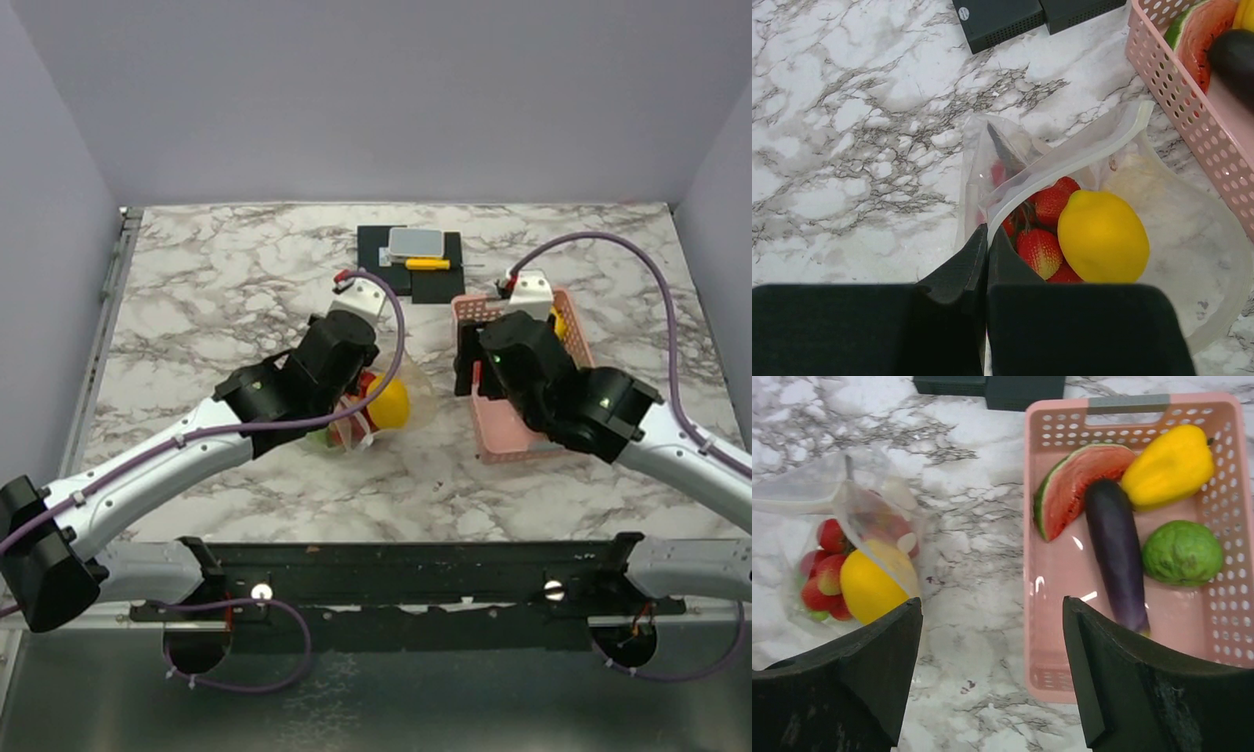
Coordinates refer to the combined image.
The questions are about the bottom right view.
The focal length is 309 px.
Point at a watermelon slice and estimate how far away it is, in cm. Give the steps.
Location: (1070, 482)
Edge pixels: (1035, 521), (1117, 445)
Apparent size = √((1117 - 1035)² + (521 - 445)²) = 112 px
True size ≈ 12.9 cm
Distance = focal length · true size / apparent size = 309 · 12.9 / 112 = 35.6 cm
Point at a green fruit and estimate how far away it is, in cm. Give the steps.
Location: (1182, 552)
Edge pixels: (1182, 520), (1182, 585)
Apparent size = 585 - 520 = 65 px
True size ≈ 6.6 cm
Distance = focal length · true size / apparent size = 309 · 6.6 / 65 = 31.4 cm
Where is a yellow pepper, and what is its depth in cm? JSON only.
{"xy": [1168, 466], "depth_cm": 31.2}
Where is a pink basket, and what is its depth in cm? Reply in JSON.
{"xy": [1050, 677], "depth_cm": 31.0}
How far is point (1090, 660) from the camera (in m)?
0.105
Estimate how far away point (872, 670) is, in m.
0.093
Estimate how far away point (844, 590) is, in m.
0.276
